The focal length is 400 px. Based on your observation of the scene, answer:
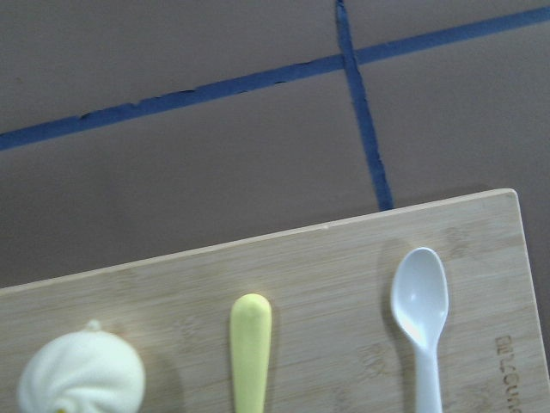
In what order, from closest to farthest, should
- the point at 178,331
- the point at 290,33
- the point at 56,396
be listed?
the point at 56,396 < the point at 178,331 < the point at 290,33

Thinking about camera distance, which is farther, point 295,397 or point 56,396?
point 295,397

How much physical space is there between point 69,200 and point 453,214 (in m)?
0.227

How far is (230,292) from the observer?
22.5 cm

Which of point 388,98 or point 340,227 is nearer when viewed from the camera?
point 340,227

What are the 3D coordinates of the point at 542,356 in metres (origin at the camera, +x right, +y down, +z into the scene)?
(0.162, 0.089, 0.240)

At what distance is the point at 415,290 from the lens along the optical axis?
23.2 centimetres

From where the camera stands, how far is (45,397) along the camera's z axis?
18.2cm

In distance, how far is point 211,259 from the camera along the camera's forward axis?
0.225m

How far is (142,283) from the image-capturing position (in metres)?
0.221

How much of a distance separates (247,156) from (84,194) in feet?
0.324

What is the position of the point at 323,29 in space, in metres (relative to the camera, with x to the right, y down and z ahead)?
(0.030, -0.112, 0.251)

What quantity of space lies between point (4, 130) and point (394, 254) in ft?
0.782

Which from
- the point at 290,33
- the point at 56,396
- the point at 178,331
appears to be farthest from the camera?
the point at 290,33

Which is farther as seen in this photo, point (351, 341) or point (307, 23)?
point (307, 23)

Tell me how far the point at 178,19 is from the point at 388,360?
23.8 centimetres

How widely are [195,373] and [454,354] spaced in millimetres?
150

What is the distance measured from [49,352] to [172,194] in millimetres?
103

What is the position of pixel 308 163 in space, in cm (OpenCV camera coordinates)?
(2.1, -2.8, 24.8)

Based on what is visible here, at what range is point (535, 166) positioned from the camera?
0.261m

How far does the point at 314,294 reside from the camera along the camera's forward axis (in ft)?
0.752

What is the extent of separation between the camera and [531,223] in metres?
0.260

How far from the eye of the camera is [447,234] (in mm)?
237
